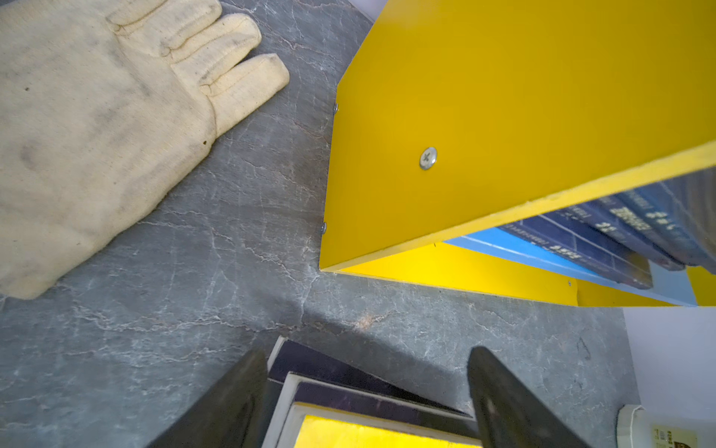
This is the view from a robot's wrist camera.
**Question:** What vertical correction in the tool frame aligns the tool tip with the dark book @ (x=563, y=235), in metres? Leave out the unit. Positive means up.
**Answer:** 0.024

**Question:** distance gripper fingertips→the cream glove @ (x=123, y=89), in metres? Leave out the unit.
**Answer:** 0.230

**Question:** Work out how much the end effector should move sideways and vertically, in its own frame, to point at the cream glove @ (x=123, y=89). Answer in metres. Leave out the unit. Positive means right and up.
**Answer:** (-0.165, 0.086)

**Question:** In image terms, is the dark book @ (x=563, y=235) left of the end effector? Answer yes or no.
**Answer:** No.

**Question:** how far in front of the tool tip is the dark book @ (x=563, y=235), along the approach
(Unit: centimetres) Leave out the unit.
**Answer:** 4.8

